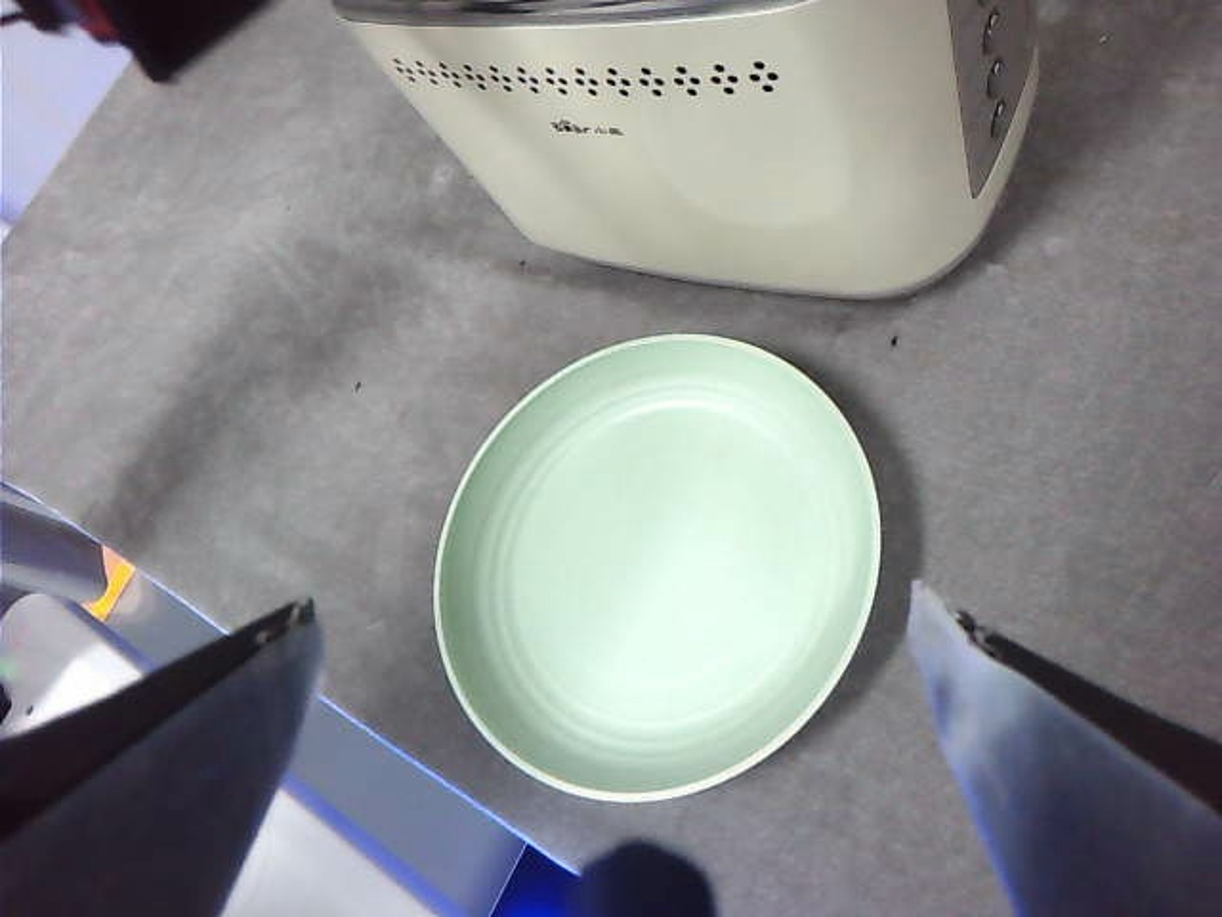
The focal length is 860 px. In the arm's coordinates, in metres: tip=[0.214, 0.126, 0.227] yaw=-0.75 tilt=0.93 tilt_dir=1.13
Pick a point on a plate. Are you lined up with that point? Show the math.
Plate: pixel (659, 562)
Where the gripper would land, going straight down: (847, 802)
Error right in the picture ~ -0.068 m
Error up in the picture ~ 0.099 m
Picture right, in the arm's axes = (cos(yaw), sin(yaw)) = (cos(-0.75), sin(-0.75)) = (0.732, -0.682)
Picture up, in the arm's axes = (-sin(yaw), cos(yaw)) = (0.682, 0.732)
Move = error right * picture right + error up * picture up = -0.068 * (0.732, -0.682) + 0.099 * (0.682, 0.732) = (0.018, 0.119) m
Target = tip + move = (0.214, 0.126) + (0.018, 0.119) = (0.232, 0.245) m
Length of the move = sqrt(0.018**2 + 0.119**2) = 0.120 m
Lined up (within 0.02 m)? 0.120 >= 0.02, so no
